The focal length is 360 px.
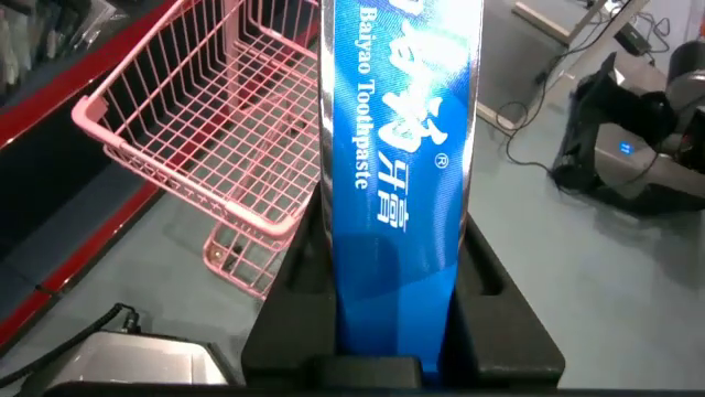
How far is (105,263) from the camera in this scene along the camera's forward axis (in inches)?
41.67

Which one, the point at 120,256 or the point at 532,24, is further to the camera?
the point at 532,24

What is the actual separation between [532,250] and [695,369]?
621 millimetres

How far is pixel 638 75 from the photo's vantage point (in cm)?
137.7

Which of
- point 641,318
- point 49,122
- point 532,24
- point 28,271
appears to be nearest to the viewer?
point 49,122

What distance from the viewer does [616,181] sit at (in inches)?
48.21

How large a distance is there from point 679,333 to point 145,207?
1.79 m

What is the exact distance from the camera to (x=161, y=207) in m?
1.14

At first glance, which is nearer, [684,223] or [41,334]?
[41,334]

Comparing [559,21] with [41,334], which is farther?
[559,21]

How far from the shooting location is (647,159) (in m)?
1.17

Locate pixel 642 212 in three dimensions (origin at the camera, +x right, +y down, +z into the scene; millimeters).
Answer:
(1114, 49, 1336)

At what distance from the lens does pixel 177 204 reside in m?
1.15

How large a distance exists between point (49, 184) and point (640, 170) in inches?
67.14

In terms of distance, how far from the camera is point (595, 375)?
1125mm

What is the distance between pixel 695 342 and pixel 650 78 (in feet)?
3.13

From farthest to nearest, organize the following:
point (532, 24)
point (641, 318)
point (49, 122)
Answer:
point (532, 24) → point (641, 318) → point (49, 122)

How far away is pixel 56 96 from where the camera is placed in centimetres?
72.4

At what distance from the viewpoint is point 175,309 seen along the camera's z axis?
3.443 feet

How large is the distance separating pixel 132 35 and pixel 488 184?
3.858 feet

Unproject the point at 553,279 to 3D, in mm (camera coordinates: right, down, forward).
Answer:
(713, 274, 1229)

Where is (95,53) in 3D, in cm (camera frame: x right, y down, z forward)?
(-51.5, -30.2, 75.6)

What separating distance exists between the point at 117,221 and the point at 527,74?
5.450ft
